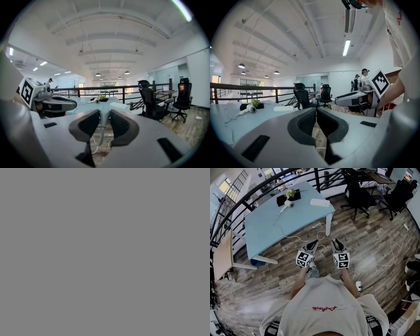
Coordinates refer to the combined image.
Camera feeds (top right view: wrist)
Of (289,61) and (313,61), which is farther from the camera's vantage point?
(289,61)

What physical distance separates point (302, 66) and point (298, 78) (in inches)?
65.19

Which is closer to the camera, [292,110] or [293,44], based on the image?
[292,110]

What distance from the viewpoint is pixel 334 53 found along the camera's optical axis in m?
3.265

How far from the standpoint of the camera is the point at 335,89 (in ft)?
11.574

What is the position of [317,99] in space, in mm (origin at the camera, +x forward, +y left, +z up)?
(1285, -30, -428)

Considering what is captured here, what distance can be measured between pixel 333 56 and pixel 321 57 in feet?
3.294

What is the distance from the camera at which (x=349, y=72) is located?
10.664 feet

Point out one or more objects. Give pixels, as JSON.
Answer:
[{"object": "dryer", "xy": [250, 109]}]

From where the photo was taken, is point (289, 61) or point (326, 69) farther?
point (289, 61)

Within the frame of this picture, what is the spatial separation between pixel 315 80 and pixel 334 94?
91.79 inches

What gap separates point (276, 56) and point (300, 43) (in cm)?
269.1

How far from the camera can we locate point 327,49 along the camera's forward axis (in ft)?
9.833

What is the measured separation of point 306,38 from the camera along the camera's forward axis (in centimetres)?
214.3

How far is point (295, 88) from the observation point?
1086 millimetres

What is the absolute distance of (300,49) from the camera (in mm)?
2896

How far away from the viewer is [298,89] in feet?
3.531

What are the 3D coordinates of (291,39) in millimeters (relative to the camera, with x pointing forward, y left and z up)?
(1994, 1318, 2345)
